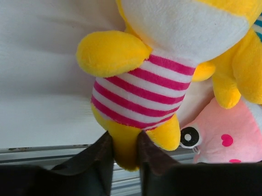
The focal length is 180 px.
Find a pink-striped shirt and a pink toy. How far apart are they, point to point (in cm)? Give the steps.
Pink-striped shirt: pixel (136, 87), depth: about 11.2 cm
Pink toy: pixel (228, 137), depth: about 22.3 cm
Difference in the image plane: about 12.6 cm
Depth difference = 22.3 - 11.2 = 11.1 cm
Total distance = sqrt(difference in the image plane^2 + depth difference^2) = sqrt(12.6^2 + 11.1^2) = 16.8 cm
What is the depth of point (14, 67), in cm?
13.4
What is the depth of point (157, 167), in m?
0.07
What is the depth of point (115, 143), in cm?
12.8
